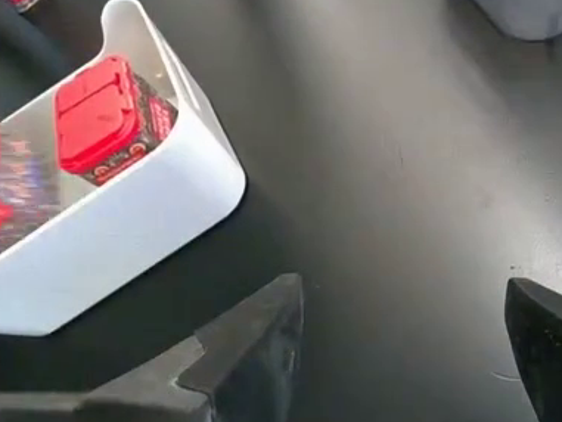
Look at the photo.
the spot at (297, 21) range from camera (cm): 36.5
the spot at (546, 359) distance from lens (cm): 7.8
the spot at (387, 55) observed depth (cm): 31.3
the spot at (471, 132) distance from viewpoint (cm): 26.2
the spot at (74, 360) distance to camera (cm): 31.7
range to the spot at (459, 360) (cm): 21.5
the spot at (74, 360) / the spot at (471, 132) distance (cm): 27.6
